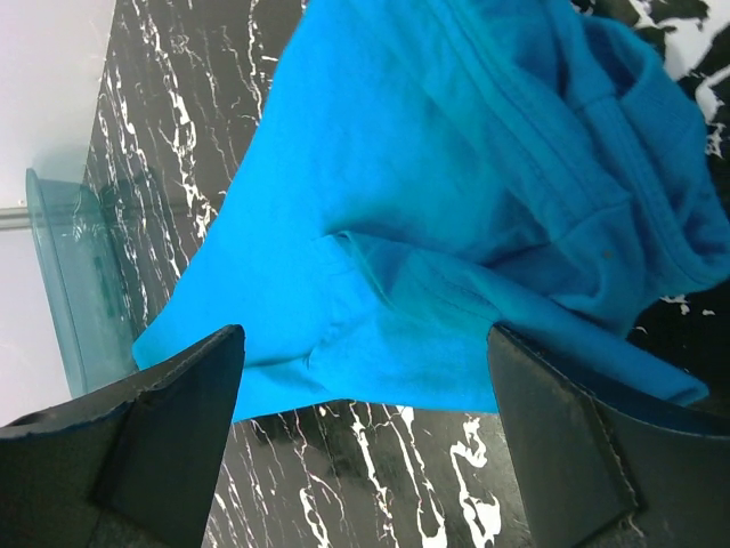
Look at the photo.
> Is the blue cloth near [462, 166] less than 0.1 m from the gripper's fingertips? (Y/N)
Y
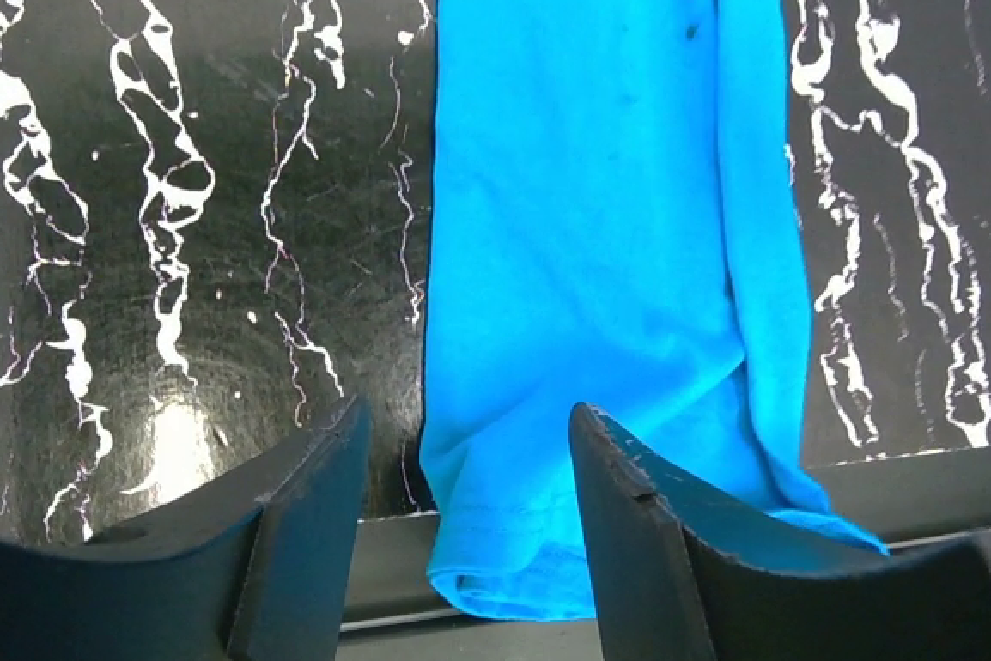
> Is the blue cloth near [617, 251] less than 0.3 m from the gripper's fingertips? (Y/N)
Y
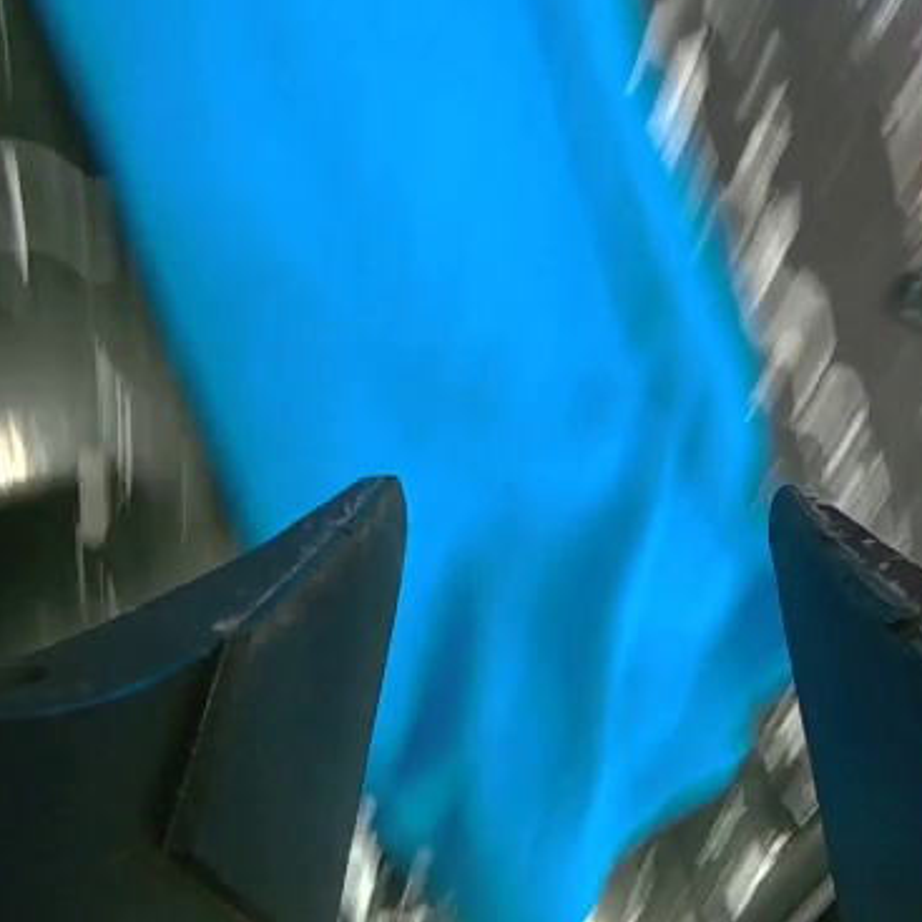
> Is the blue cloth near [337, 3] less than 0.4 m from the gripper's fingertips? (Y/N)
Y
